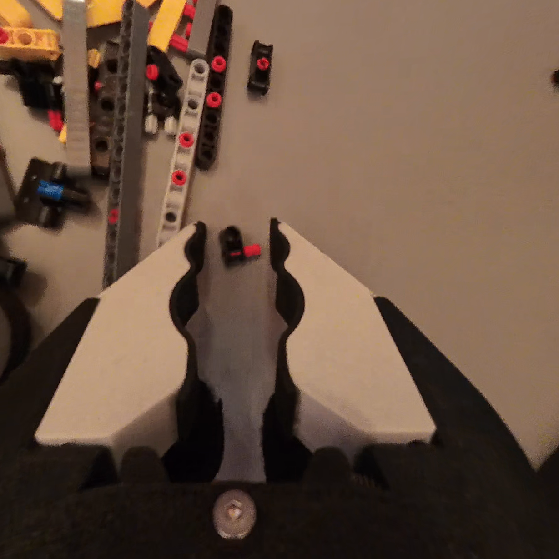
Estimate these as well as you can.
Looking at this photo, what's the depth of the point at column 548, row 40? approx. 23.8 cm
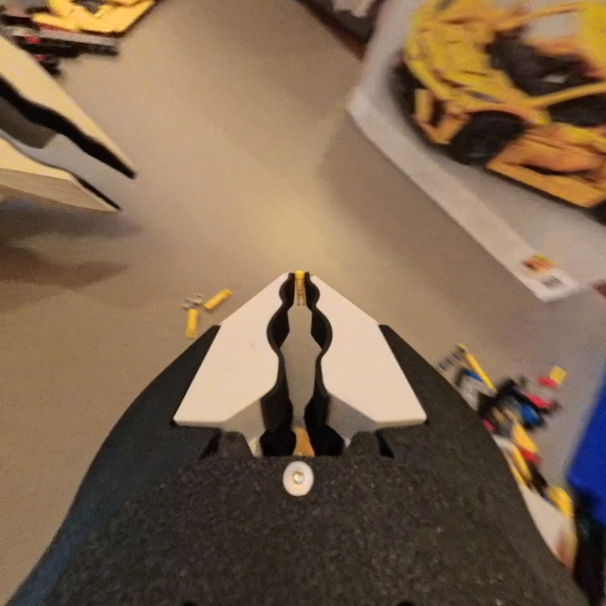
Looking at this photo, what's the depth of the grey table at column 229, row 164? approx. 22.0 cm
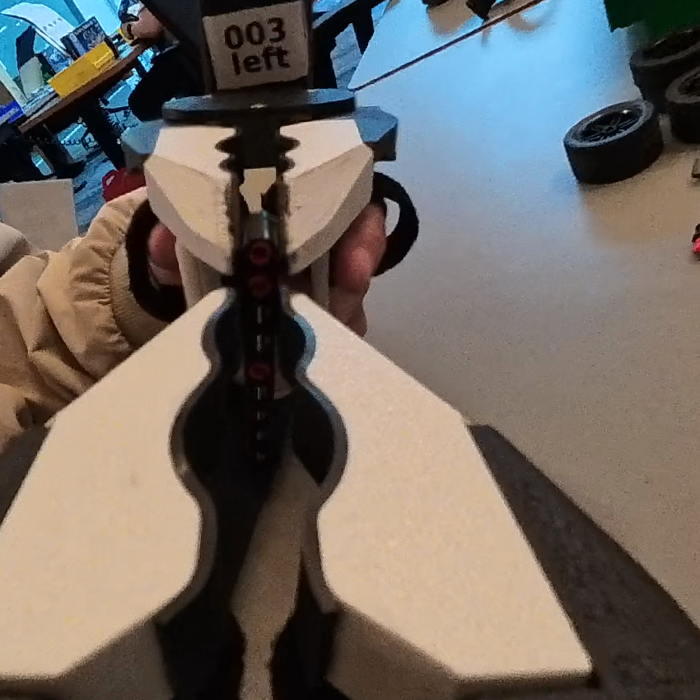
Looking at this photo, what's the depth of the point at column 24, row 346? approx. 37.6 cm
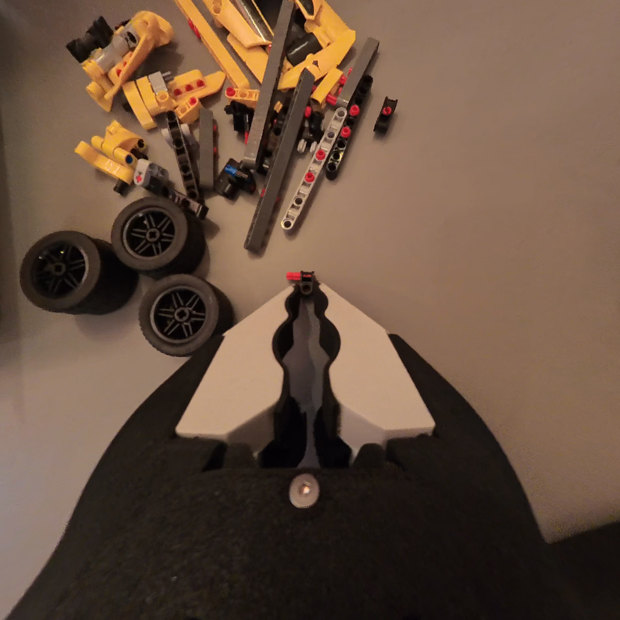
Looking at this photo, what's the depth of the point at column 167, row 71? approx. 18.1 cm
